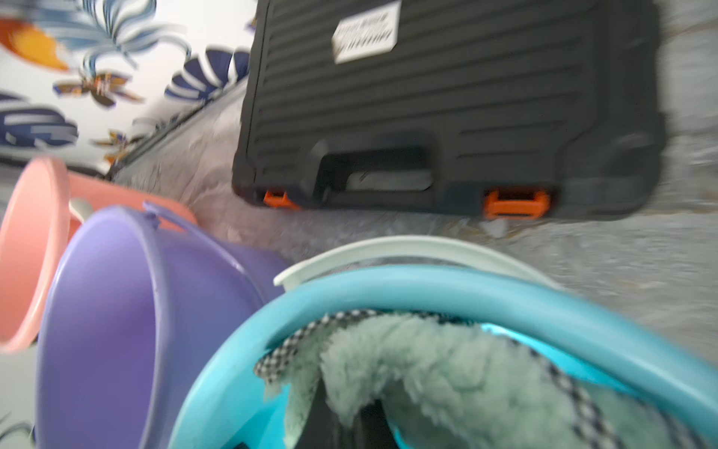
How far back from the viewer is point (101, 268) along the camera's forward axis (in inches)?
10.16

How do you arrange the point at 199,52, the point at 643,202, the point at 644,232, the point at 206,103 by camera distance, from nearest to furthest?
1. the point at 643,202
2. the point at 644,232
3. the point at 199,52
4. the point at 206,103

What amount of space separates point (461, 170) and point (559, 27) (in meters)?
0.107

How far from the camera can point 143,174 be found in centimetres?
54.9

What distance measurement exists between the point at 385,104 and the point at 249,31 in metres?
0.315

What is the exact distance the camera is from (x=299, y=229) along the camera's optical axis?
1.094 feet

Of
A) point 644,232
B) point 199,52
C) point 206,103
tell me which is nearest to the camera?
point 644,232

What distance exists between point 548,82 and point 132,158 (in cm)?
76.3

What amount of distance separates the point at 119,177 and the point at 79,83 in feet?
0.755

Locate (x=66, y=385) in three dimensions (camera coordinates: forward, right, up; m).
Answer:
(0.238, -0.269, -0.146)

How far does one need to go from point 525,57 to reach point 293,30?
239 mm

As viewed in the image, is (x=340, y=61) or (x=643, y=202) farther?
(x=340, y=61)

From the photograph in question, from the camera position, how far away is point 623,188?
0.149 metres

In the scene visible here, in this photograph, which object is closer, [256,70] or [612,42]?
[612,42]

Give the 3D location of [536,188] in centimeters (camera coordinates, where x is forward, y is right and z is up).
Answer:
(16.6, 12.4, 2.1)

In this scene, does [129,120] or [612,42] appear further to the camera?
[129,120]

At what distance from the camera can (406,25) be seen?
0.732ft

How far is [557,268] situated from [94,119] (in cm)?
77.2

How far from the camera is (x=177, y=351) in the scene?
0.495 ft

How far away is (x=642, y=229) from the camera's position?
191 mm

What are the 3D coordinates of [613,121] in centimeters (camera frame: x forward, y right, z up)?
(15.0, 15.8, 5.6)

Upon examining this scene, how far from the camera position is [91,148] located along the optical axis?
1.862 ft

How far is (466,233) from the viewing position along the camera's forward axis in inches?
9.68
